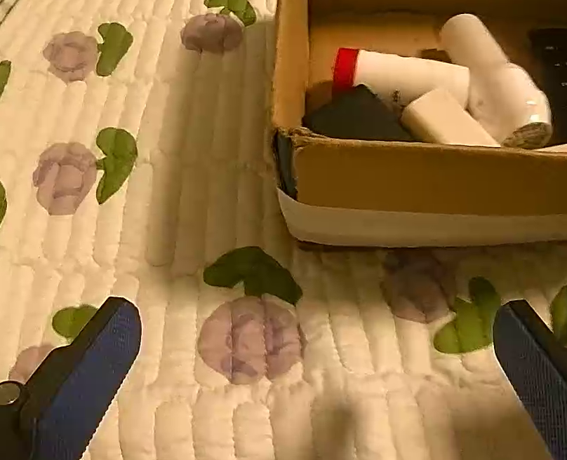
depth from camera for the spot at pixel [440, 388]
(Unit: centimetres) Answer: 17.2 centimeters
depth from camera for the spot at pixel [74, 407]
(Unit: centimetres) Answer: 7.7 centimeters
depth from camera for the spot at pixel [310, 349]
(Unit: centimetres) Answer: 18.0 centimeters
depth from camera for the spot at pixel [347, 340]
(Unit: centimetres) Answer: 18.4 centimeters
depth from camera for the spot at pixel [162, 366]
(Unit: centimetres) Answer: 16.7 centimeters
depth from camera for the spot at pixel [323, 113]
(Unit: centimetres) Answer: 20.2 centimeters
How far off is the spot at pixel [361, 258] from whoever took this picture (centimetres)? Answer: 20.9 centimeters
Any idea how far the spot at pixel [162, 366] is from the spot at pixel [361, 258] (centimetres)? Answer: 10.6 centimeters
